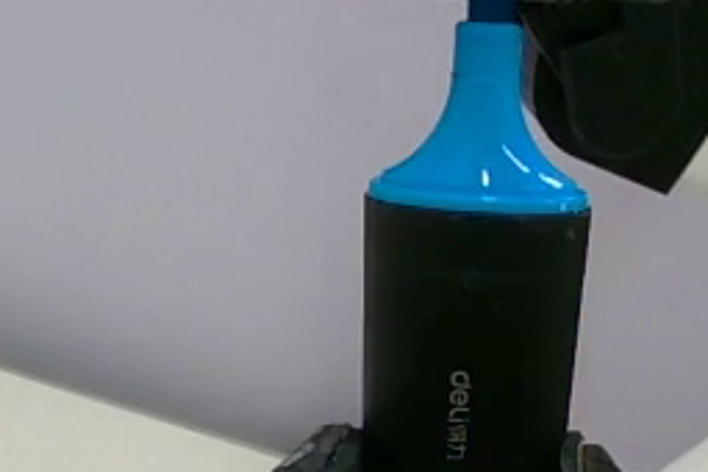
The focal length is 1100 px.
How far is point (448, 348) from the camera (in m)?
0.13
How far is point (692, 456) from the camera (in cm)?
49.1
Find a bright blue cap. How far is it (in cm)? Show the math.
Pixel: (481, 165)
Edges: (478, 23), (478, 212)
Span in pixels = 212 - 23 = 189 px
Physical span: about 2.2 cm
Depth = focal length * physical span / span in pixels = 1100 * 2.2 / 189 = 12.8 cm
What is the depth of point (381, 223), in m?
0.13
